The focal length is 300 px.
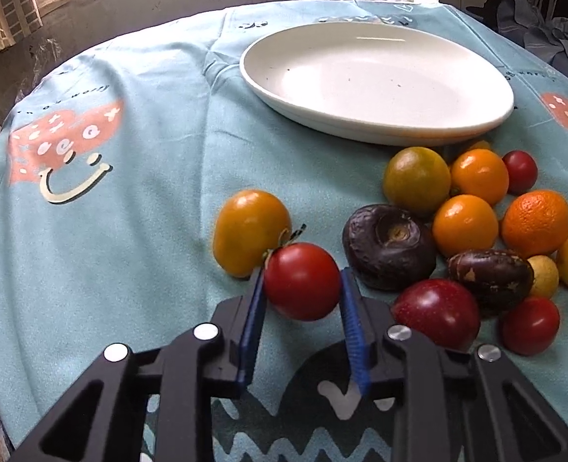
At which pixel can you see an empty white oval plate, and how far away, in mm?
(375, 83), 251 mm

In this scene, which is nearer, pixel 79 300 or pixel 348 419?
pixel 348 419

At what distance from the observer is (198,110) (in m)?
0.240

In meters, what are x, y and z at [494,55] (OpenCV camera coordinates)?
(0.288, -0.233, 0.286)

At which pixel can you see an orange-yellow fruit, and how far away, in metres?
(250, 231), 0.133 metres

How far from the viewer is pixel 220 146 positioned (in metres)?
0.208

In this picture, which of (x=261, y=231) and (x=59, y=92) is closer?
(x=261, y=231)

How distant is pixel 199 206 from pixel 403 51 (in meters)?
0.296

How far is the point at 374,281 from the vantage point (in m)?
0.130

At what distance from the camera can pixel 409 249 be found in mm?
128

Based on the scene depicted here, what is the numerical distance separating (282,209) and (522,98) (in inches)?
11.73

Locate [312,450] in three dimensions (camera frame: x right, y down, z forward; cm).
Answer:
(0.9, 8.8, 9.6)

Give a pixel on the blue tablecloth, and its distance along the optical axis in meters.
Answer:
(105, 231), 0.169 meters

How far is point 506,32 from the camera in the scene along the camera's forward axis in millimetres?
678

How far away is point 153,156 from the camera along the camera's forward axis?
204 millimetres

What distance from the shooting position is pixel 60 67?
432mm

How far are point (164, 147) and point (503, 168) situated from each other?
0.233 m

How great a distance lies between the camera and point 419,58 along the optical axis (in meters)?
0.282

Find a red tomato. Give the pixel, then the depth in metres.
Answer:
[301,281], 0.106 metres

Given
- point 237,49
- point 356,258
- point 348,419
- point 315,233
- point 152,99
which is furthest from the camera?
point 237,49

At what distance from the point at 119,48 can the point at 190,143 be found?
0.416 metres
